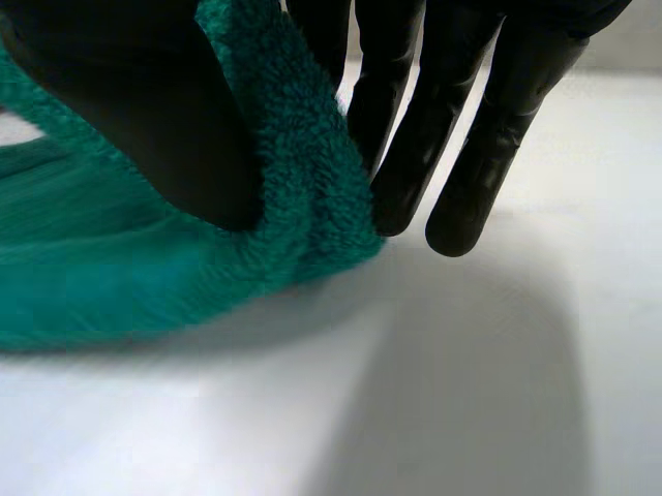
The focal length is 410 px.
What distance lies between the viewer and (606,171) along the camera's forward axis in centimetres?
25.8

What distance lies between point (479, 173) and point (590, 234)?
0.116m

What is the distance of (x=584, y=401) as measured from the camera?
117 millimetres

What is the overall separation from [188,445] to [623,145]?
0.345 meters

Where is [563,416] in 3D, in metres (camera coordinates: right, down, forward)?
(0.066, 0.048, 0.113)

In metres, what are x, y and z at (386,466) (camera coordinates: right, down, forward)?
(0.015, 0.056, 0.101)

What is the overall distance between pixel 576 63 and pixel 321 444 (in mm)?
653

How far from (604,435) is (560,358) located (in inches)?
1.06

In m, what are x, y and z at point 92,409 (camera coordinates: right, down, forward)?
(-0.069, 0.049, 0.119)

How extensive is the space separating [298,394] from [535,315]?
9.1cm

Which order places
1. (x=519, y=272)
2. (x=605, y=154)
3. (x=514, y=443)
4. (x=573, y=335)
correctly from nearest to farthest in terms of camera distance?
(x=514, y=443)
(x=573, y=335)
(x=519, y=272)
(x=605, y=154)

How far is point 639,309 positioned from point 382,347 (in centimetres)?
9.9

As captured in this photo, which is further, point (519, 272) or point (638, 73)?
point (638, 73)

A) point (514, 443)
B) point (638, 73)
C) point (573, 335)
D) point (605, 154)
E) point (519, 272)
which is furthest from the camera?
point (638, 73)

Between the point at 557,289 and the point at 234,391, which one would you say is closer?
the point at 234,391

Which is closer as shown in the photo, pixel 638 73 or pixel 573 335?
pixel 573 335

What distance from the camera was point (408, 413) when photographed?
0.375 ft

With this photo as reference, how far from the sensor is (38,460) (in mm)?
108

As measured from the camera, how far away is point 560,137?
315 millimetres

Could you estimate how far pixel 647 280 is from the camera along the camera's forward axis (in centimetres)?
16.4

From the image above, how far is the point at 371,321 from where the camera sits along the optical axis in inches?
5.76

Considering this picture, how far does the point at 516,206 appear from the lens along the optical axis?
0.722ft

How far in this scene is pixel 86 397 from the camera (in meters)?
0.123
